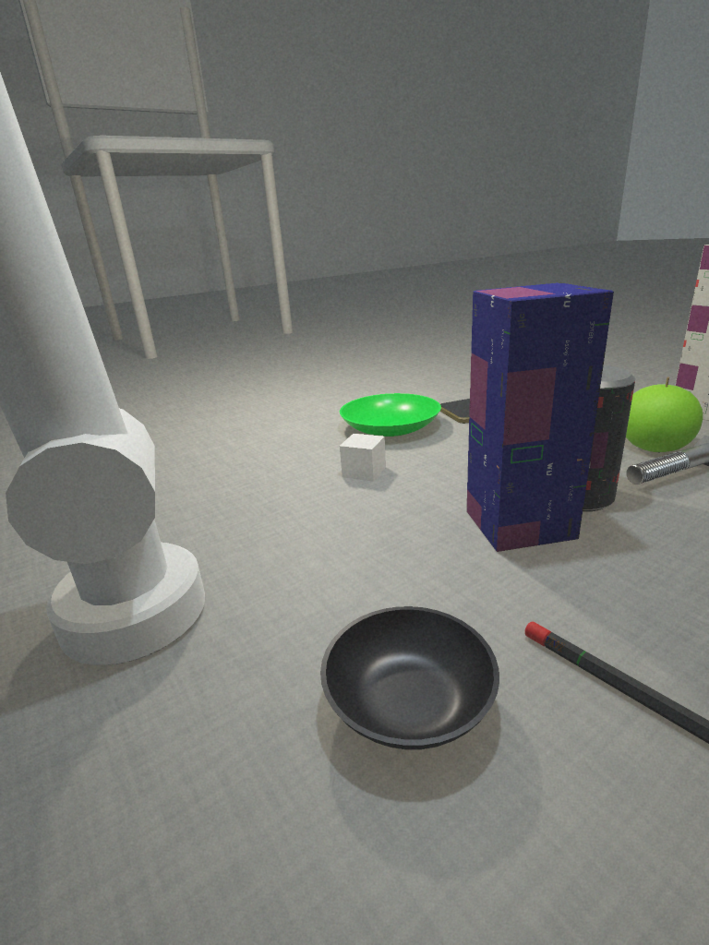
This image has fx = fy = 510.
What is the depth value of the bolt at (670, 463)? ~50 cm.
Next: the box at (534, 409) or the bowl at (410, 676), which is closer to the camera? The bowl.
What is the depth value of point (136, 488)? ~30 cm.
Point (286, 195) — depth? ~289 cm.
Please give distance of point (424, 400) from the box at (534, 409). ~35 cm.
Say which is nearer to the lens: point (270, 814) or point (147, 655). Point (270, 814).
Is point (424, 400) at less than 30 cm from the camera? Nope.
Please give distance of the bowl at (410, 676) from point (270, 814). ~10 cm.
